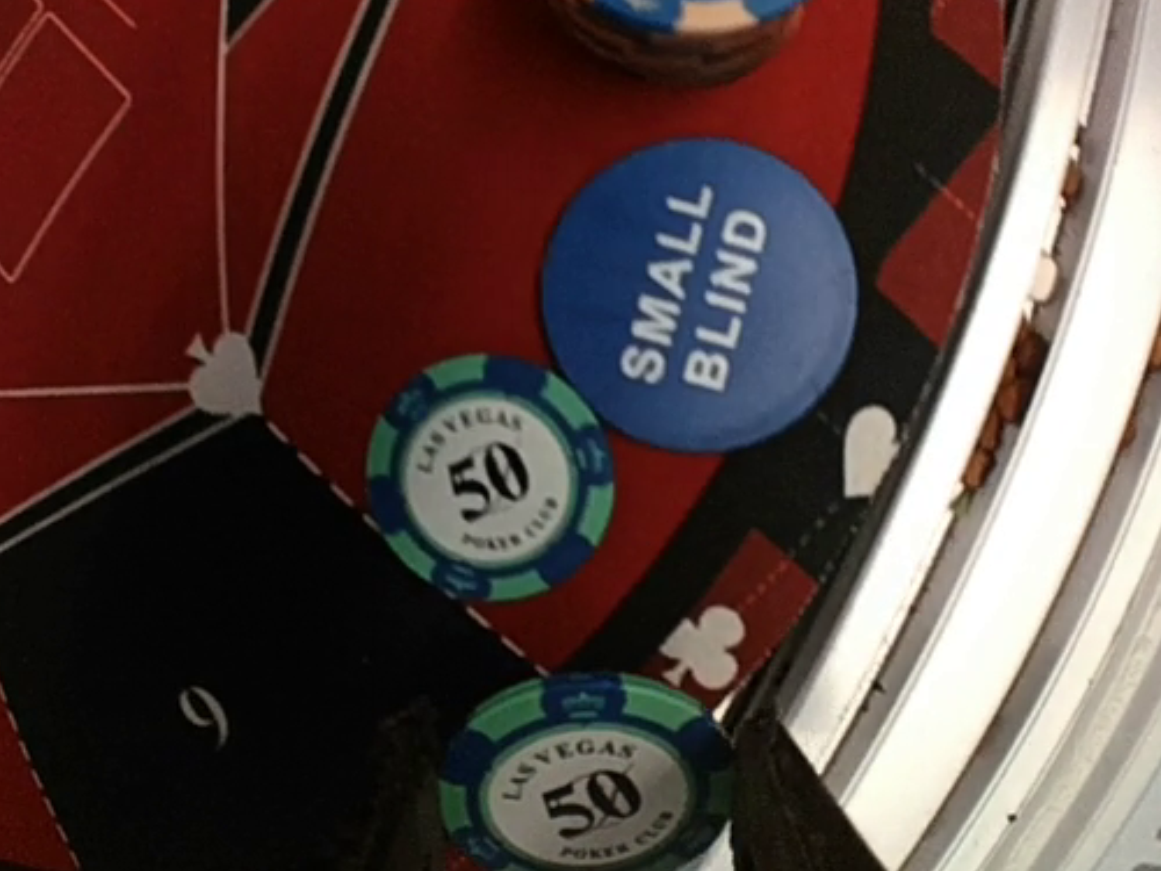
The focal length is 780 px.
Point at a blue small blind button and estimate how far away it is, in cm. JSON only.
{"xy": [697, 296], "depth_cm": 11.7}
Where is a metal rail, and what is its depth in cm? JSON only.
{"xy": [1115, 477], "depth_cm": 12.4}
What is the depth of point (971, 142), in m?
0.115
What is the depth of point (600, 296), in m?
0.118
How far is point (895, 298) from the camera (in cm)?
11.8
